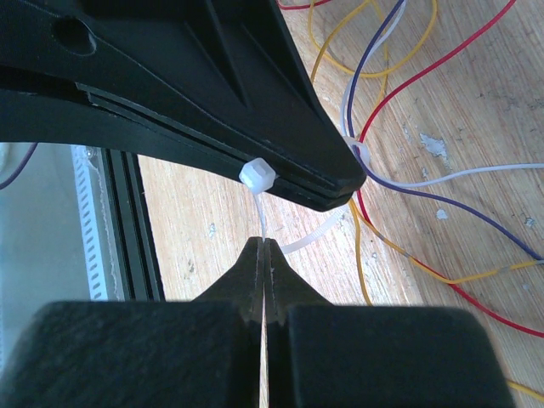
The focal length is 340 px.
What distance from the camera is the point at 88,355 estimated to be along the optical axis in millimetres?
30

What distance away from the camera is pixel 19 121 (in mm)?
97

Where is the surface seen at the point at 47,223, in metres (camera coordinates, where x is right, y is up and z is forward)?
(-0.324, -0.026, 0.473)

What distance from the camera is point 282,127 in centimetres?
9.5

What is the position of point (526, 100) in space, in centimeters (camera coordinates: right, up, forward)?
(11.3, 4.7, 14.8)

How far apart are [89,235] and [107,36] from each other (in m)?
0.365

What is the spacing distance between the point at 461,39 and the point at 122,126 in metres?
0.166

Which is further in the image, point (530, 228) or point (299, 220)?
point (299, 220)

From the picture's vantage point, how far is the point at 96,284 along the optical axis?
14.53 inches

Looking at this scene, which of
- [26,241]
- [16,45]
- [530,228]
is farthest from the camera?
[26,241]

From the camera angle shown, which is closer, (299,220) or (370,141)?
(370,141)

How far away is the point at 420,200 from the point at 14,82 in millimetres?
170

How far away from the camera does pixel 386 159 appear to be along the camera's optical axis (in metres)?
0.185

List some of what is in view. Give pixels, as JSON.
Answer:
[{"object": "wires", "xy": [400, 184]}]

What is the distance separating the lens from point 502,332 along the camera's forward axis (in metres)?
0.147

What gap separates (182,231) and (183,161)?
198 mm

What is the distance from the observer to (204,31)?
100 millimetres

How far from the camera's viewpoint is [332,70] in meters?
0.211
